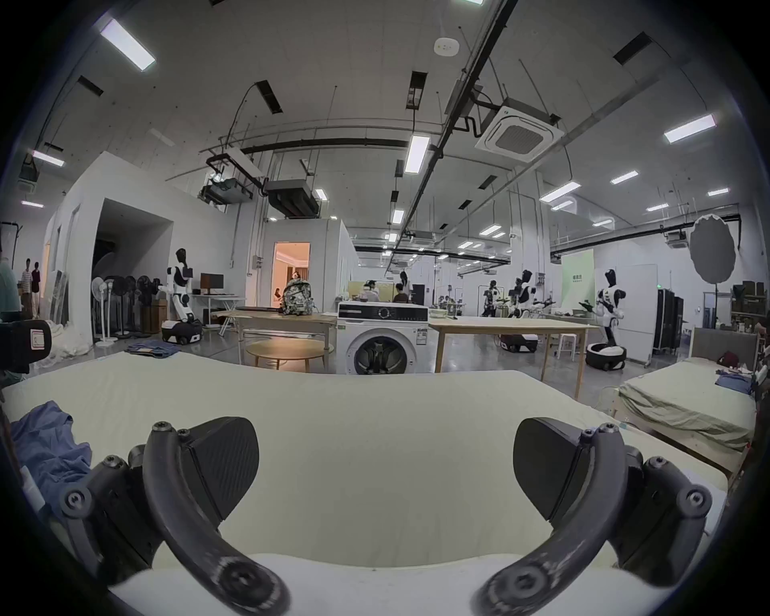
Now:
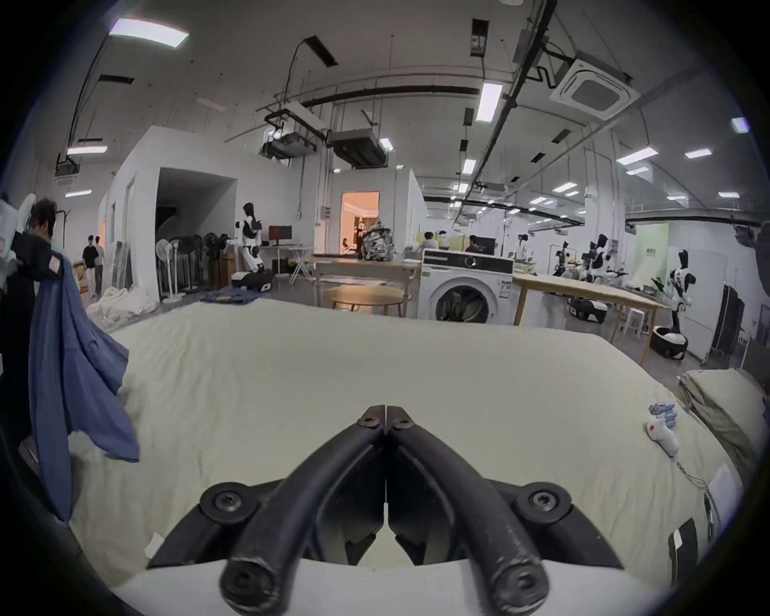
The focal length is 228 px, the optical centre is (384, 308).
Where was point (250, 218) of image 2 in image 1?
[182, 265]
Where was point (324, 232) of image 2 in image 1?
[255, 282]
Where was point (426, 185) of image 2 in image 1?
[358, 236]
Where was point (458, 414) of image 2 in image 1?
[343, 469]
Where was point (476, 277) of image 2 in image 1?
[391, 327]
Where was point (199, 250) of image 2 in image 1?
[132, 293]
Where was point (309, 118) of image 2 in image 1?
[247, 165]
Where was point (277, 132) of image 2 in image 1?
[217, 176]
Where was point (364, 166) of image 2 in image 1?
[297, 216]
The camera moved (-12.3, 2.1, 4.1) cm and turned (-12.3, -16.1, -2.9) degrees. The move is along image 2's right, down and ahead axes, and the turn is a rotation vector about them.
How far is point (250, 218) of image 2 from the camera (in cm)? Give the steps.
In image 1: (182, 265)
Lens distortion: too large to triangulate
Estimated depth ≈ 323.0 cm
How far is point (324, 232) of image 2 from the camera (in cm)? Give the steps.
In image 1: (255, 282)
Lens distortion: too large to triangulate
Estimated depth ≈ 628.8 cm
